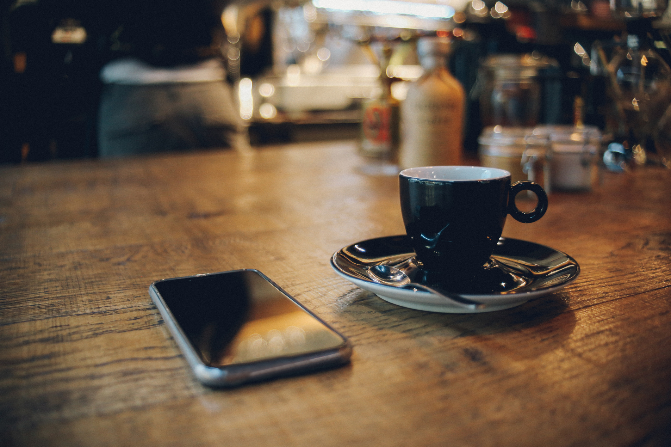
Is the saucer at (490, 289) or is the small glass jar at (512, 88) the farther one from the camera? small glass jar
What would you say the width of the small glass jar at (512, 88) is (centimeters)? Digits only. 9
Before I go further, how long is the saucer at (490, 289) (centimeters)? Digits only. 14
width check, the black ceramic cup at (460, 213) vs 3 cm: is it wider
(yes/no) yes
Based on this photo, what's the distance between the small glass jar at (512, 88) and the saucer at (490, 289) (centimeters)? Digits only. 58
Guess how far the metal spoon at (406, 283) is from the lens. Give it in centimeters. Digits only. 40
